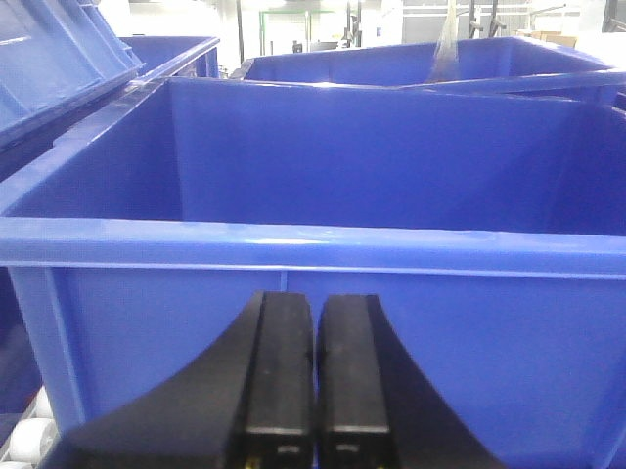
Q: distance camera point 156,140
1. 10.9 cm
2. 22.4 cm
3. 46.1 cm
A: 3.
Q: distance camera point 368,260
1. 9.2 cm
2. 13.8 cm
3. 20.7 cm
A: 3.
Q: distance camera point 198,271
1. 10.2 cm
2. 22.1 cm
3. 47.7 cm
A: 2.
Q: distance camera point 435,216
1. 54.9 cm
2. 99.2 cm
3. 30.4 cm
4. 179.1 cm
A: 1.
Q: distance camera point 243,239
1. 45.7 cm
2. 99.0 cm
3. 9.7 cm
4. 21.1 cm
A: 4.
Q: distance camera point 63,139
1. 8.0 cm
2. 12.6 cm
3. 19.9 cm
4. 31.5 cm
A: 4.
